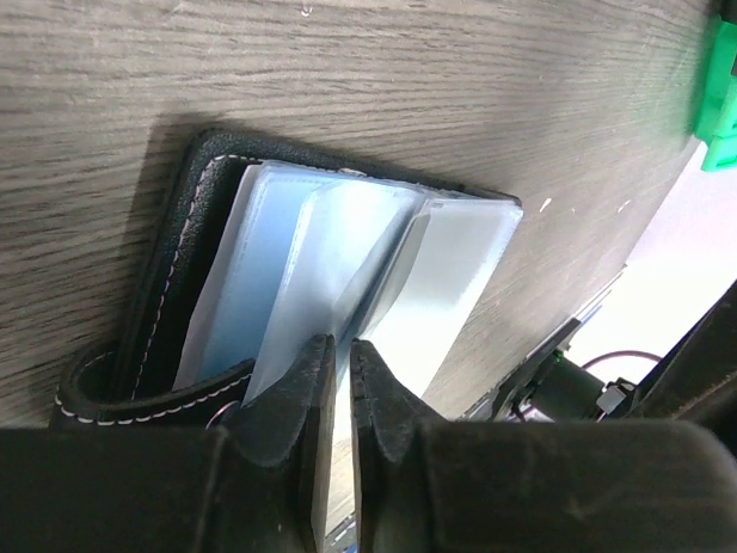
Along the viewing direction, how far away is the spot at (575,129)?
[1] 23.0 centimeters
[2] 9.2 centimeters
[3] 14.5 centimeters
1

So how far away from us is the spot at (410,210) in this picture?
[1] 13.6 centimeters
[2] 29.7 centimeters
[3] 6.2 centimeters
1

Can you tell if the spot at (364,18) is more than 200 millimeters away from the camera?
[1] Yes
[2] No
2

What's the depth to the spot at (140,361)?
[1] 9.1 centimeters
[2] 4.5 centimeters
1

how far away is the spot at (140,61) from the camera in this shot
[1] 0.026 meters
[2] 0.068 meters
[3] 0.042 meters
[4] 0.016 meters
2

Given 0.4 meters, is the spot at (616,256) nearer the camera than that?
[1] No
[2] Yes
1

